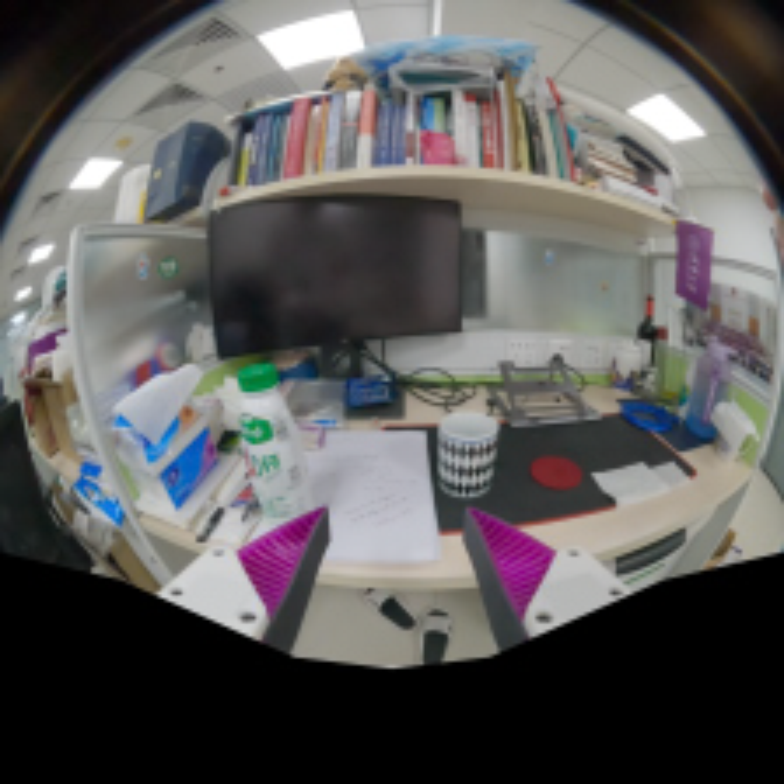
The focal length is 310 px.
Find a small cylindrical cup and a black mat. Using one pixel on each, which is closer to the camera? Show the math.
Small cylindrical cup: pixel (467, 449), depth: about 36.5 cm
Black mat: pixel (579, 460), depth: about 44.1 cm
Compare the depths: 36.5 < 44.1
Answer: small cylindrical cup
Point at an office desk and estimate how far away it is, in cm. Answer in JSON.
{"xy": [561, 526], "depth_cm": 31.0}
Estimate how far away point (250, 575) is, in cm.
8.0
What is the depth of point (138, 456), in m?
0.281
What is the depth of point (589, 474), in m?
0.399
